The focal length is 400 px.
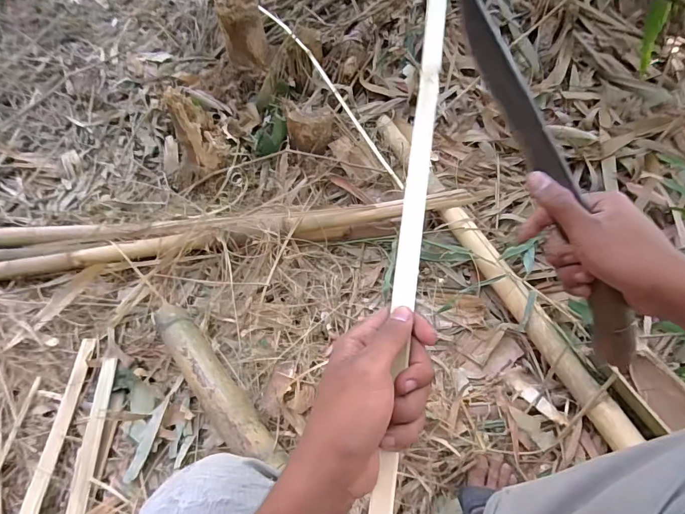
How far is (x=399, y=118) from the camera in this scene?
44.84 inches

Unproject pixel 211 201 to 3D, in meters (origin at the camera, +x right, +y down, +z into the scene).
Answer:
(-0.338, -0.144, 1.054)

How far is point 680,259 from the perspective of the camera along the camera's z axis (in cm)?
27.1

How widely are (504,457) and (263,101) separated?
40.29 inches

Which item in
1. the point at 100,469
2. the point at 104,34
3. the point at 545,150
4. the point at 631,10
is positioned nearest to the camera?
the point at 545,150

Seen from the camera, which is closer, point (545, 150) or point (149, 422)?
point (545, 150)

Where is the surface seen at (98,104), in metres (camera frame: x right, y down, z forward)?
(-0.852, -0.532, 1.431)

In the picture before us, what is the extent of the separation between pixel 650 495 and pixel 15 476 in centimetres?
89.3

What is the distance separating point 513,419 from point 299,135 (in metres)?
0.80

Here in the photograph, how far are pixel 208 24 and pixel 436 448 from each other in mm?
1736

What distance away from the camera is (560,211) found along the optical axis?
0.30 m

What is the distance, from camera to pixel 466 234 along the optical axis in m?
0.85

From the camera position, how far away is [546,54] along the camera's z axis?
1.13 meters

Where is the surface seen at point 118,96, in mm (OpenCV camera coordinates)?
(-796, -572, 1458)

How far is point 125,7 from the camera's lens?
197.8cm

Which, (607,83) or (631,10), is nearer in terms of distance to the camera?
(607,83)

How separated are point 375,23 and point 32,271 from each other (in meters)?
1.17

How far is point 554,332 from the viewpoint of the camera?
2.230ft

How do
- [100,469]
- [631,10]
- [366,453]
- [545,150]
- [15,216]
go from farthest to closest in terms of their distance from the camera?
[631,10] → [15,216] → [100,469] → [545,150] → [366,453]

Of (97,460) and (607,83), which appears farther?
(607,83)

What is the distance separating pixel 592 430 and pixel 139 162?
4.334ft

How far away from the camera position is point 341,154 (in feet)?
3.38

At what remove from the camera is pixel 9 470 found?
0.69m
